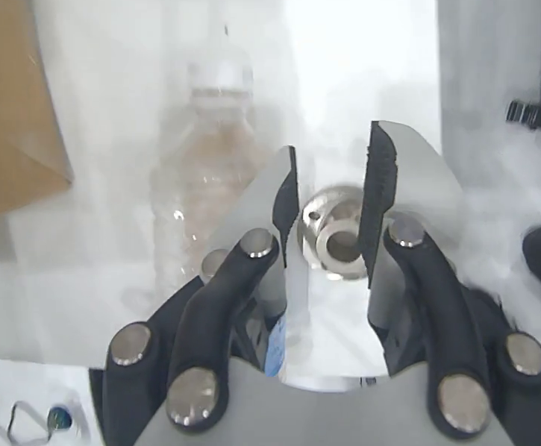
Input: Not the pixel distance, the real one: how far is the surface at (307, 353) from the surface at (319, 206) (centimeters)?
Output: Measured in 3D, the distance from the surface at (307, 353) to the surface at (319, 206) is 10.1 centimeters.
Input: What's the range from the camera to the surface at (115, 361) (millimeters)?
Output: The distance from the camera to the surface at (115, 361) is 79 millimeters.
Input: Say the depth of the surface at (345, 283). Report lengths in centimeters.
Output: The surface at (345, 283) appears at a camera distance of 22.3 centimeters.
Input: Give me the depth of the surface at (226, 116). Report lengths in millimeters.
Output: The surface at (226, 116) has a depth from the camera of 204 millimeters.
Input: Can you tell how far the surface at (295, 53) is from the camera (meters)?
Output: In camera coordinates, the surface at (295, 53) has a depth of 0.182 meters.
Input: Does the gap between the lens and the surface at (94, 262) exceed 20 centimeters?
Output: yep
